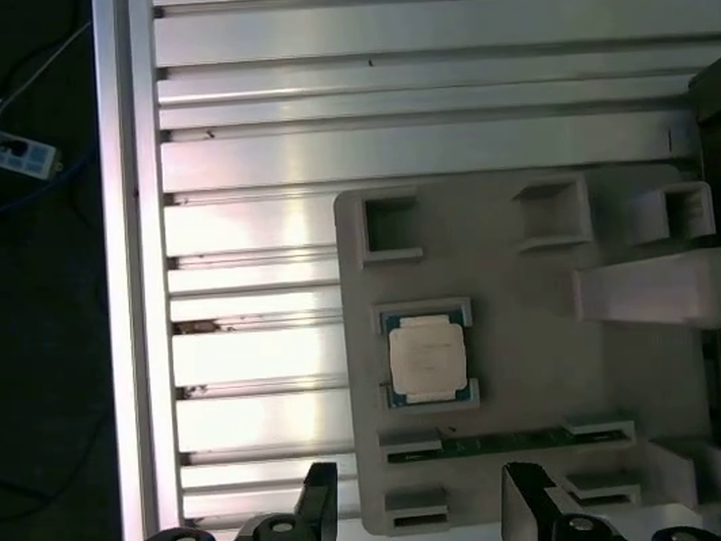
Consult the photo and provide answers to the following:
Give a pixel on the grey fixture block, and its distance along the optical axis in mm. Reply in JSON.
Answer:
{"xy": [540, 366], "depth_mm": 318}

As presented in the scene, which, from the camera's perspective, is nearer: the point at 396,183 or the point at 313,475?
the point at 313,475

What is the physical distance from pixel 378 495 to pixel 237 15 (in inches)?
12.15

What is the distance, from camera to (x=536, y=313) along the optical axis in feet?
1.049

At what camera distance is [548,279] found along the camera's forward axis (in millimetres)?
321

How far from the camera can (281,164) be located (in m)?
0.336

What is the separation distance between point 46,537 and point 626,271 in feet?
4.294

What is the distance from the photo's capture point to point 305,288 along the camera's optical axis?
332mm

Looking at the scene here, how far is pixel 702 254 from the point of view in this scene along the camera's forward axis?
186 millimetres

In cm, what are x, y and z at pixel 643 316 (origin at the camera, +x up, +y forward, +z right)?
(-2.2, 24.4, 13.3)

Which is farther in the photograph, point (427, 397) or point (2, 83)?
point (2, 83)

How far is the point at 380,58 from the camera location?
34.0cm

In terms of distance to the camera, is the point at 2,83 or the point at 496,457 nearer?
the point at 496,457

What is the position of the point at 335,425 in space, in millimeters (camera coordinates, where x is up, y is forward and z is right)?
(-94, 326, -15)

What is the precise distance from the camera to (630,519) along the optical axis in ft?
1.046

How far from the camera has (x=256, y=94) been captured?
13.39 inches

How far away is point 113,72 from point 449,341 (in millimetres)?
264

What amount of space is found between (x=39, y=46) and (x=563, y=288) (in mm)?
1297
